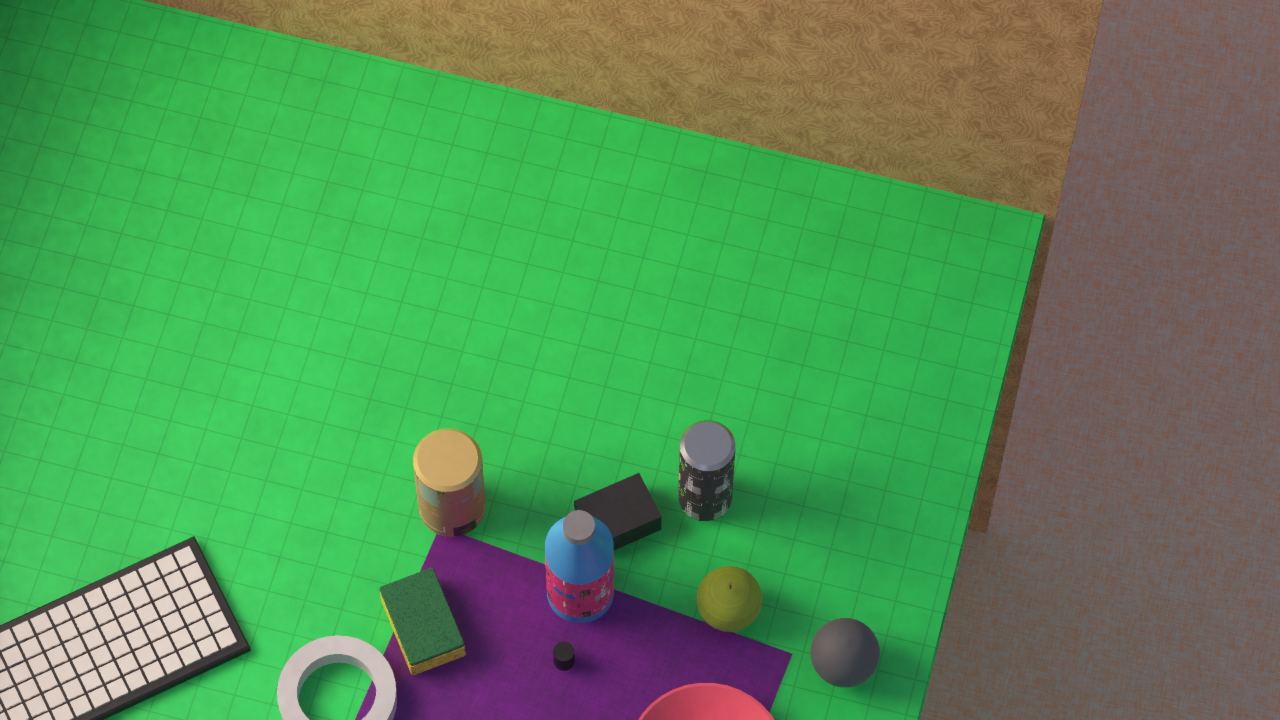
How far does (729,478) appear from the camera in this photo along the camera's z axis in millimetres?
3847

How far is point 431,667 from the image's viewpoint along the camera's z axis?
3.85 meters

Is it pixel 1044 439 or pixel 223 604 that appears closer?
pixel 223 604

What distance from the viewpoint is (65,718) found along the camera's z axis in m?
3.81

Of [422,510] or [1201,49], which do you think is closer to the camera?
[422,510]

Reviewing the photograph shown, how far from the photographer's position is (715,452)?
12.486ft

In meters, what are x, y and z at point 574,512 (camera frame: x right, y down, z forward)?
(-0.061, 0.143, 3.738)

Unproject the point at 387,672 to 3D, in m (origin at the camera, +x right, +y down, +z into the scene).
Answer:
(-0.242, 0.299, 3.827)

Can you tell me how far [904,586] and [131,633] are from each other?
750mm

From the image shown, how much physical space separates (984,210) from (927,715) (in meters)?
0.88

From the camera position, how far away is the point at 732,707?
3824 millimetres

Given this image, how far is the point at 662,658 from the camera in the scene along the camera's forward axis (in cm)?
385.9

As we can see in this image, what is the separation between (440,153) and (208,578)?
0.52 m

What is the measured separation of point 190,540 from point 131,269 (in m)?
0.31

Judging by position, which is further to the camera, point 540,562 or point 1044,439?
point 1044,439

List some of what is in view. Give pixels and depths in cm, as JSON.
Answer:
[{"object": "cap", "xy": [563, 656], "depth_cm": 383.1}, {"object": "can", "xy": [706, 470], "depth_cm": 380.2}]

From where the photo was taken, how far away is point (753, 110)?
402.8cm

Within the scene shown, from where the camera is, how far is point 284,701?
12.513 feet
